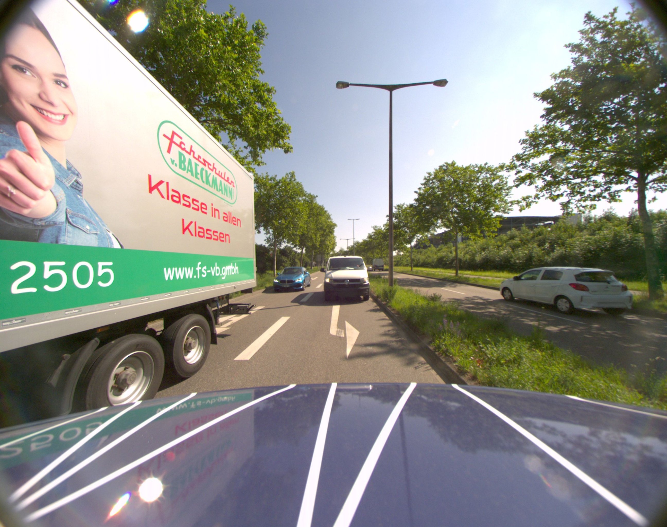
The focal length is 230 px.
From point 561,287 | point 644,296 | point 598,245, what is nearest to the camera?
point 644,296

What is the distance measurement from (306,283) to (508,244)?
34820mm

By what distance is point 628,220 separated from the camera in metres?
21.7

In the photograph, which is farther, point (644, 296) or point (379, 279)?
point (379, 279)

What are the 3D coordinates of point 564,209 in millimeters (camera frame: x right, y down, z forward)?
(11348, -2796, 11568)

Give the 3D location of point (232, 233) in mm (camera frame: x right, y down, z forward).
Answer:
(-1956, -627, 4468)

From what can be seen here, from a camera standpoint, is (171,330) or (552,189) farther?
(552,189)

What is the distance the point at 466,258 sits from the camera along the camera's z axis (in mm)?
41333

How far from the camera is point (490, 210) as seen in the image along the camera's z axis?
21.6 metres

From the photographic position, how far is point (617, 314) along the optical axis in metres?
5.93

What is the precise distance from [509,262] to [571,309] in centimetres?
2896

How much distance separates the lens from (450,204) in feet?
75.6

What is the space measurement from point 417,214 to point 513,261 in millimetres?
17708

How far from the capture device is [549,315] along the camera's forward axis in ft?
25.5

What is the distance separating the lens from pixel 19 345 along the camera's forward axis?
1489mm

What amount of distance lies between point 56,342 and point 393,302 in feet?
23.7

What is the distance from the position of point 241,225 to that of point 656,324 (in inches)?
387

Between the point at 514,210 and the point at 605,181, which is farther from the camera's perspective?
the point at 514,210

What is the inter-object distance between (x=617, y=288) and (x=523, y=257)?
94.6 ft

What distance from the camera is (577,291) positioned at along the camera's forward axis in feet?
22.7

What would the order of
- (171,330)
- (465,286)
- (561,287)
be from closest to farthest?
1. (171,330)
2. (561,287)
3. (465,286)

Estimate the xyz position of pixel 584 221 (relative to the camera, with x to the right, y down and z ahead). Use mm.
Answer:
(30168, -5348, 28275)

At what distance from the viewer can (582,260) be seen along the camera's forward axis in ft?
69.2
